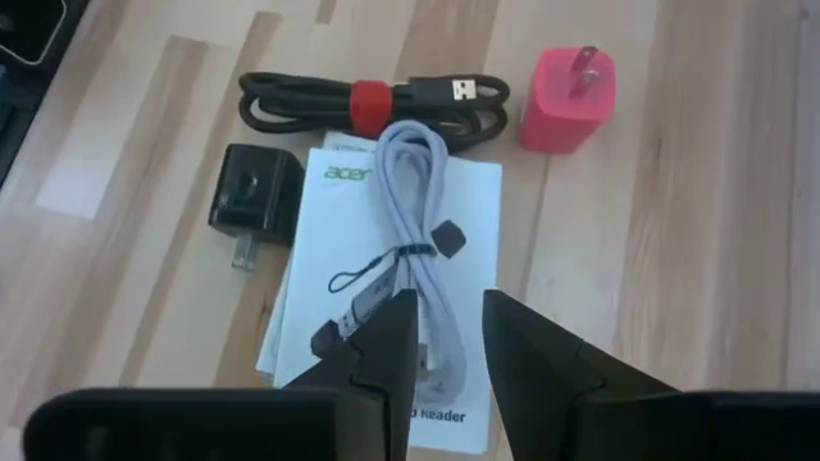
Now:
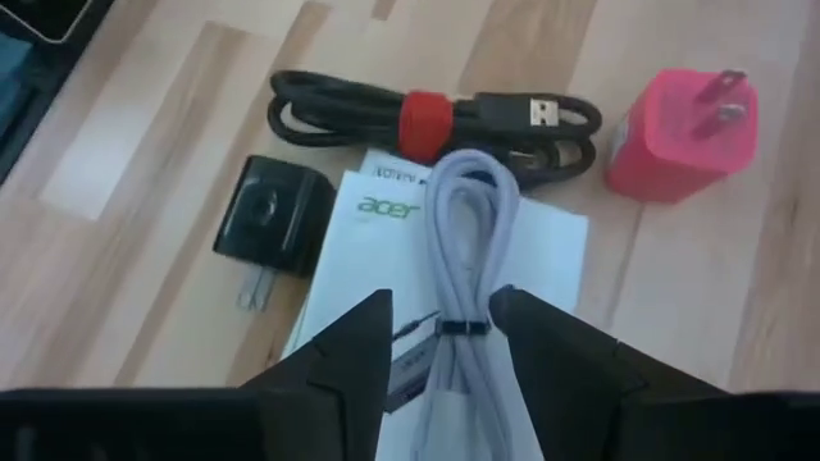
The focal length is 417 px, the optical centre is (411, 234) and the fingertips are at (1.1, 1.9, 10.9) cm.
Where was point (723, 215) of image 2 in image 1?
[607, 158]
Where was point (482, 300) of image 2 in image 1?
[426, 231]
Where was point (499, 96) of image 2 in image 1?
[427, 80]
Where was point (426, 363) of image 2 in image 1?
[390, 285]
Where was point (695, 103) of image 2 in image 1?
[570, 72]
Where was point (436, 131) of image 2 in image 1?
[380, 112]
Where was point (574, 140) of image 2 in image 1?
[490, 108]
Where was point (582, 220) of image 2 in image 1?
[497, 167]
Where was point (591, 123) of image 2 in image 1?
[501, 94]
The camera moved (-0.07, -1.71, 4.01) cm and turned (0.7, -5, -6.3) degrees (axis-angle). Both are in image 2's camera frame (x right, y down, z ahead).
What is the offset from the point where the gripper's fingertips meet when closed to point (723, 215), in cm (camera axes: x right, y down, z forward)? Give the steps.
Same point in image 1: (607, 158)
Lens distortion: small
Without the rotation = (607, 158) rotated by (-0.7, 5, 6.3) degrees = (660, 185)
Parallax in x = 660 - 723 = -63 px
Pixels from centre = 660 - 411 = 249 px
Depth = (focal length × move right - pixels from centre × move ahead) / parallax = (417 × (-0.07) - 249 × 4.01) / (-63) = (-29.19 - 998.49) / (-63) = -1027.68 / (-63) = 16.3 cm
Right of the camera = (x - centre x) × depth / focal length = (723 - 411) × 16.3 / 417 = 12.2 cm
Down from the camera = (y - centre y) × depth / focal length = (215 - 234) × 16.3 / 417 = -0.7 cm
From the fingertips = (right, down, depth) - fingertips = (12.2, -0.7, 16.3) - (1.1, 1.9, 10.9) = (11.1, -2.6, 5.4) cm
Between the fingers? no
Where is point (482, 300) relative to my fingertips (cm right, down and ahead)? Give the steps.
Same point in image 1: (426, 231)
Lens distortion: small
Without the rotation = (426, 231) rotated by (-0.7, 5, 6.3) degrees = (463, 240)
Parallax in y = 240 - 300 = -60 px
Pixels from centre = 240 - 234 = 6 px
Depth = (focal length × move down - pixels from centre × move ahead) / parallax = (417 × (-1.71) - 6 × 4.01) / (-60) = (-713.07 - 24.06) / (-60) = -737.13 / (-60) = 12.3 cm
Right of the camera = (x - centre x) × depth / focal length = (482 - 411) × 12.3 / 417 = 2.1 cm
Down from the camera = (y - centre y) × depth / focal length = (300 - 234) × 12.3 / 417 = 1.9 cm
From the fingertips = (right, down, depth) - fingertips = (2.1, 1.9, 12.3) - (1.1, 1.9, 10.9) = (1.0, 0.0, 1.4) cm
Between the fingers? maybe
